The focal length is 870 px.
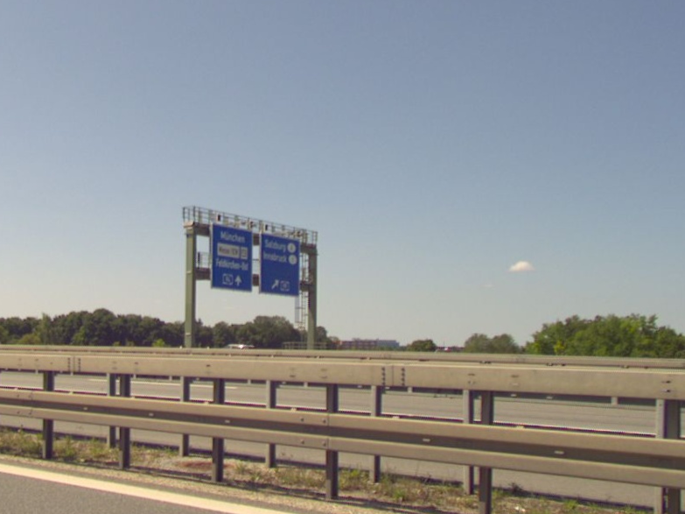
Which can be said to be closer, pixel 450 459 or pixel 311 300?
pixel 450 459

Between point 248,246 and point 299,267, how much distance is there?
6.63 metres

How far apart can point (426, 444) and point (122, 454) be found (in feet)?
17.7

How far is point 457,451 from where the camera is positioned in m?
6.94

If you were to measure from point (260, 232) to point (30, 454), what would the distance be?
174ft

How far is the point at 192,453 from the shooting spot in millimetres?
10804

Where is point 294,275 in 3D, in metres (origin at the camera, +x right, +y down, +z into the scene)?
(-3.66, 1.32, 66.26)

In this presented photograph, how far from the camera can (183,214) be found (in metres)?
57.0

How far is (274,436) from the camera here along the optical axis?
773 centimetres

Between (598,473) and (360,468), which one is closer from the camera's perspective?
(598,473)

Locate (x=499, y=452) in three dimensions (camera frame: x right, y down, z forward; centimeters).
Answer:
(112, 140, 681)

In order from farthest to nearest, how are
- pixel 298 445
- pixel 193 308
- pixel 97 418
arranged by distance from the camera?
pixel 193 308 → pixel 97 418 → pixel 298 445

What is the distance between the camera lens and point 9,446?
37.4ft

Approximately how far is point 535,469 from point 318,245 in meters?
63.8

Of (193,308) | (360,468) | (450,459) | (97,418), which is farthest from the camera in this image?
(193,308)

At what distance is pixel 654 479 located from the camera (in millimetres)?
6235

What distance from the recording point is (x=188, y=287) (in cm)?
5642

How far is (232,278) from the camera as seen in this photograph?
59334 mm

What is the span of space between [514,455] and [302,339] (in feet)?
208

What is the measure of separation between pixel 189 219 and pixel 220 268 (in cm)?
379

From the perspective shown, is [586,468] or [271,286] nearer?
[586,468]

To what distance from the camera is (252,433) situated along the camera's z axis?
791 centimetres

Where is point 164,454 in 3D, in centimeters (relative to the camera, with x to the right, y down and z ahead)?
(-225, 245, 1090)
